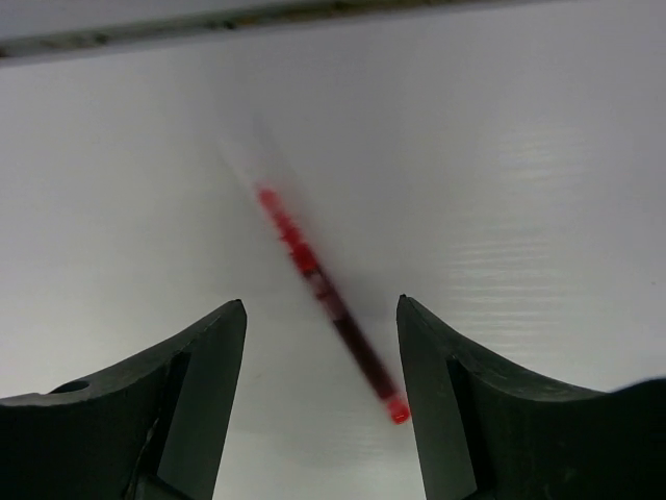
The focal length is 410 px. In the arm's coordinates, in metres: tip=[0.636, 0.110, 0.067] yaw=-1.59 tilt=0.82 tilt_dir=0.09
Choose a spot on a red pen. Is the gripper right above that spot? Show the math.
Red pen: pixel (328, 302)
Spot straight below the gripper: (331, 293)
Offset right in the picture: about -0.002 m
Offset up in the picture: about -0.004 m
Picture right, in the arm's axes = (cos(yaw), sin(yaw)) = (cos(-1.59), sin(-1.59)) = (-0.019, -1.000)
Picture up, in the arm's axes = (-sin(yaw), cos(yaw)) = (1.000, -0.019)
Move = offset right * picture right + offset up * picture up = -0.002 * (-0.019, -1.000) + (-0.004) * (1.000, -0.019) = (-0.004, 0.002) m
Target = tip + move = (0.636, 0.110) + (-0.004, 0.002) = (0.632, 0.112) m
Length of the move = sqrt((-0.004)^2 + 0.002^2) = 0.004 m
Lined up (within 0.02 m)? 0.004 < 0.02, so yes
